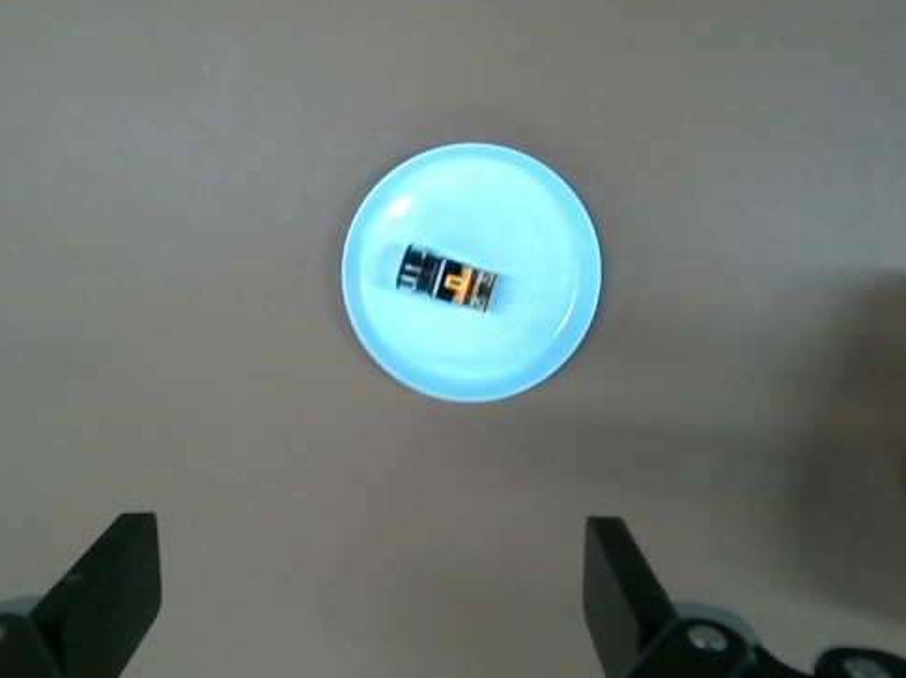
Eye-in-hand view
Quick check: fingertips to the round light-blue plate at (546,316), along the approach axis, how far (cm)?
37
Could you tell me how far to the left or right the tiny black-bodied orange switch at (445,281) is from the fingers (cm)? Count left as positive.
-3
The tiny black-bodied orange switch at (445,281): how far in front of the fingers, along the direction the hand points (cm)?
34
My camera shows the tiny black-bodied orange switch at (445,281); should I move up or down in this frame to point straight at it?
up
how much to move the arm left or right and up or down so it lines up with the round light-blue plate at (546,316)
(Unit: cm) Use signs: + is left and up.
[-10, 0]
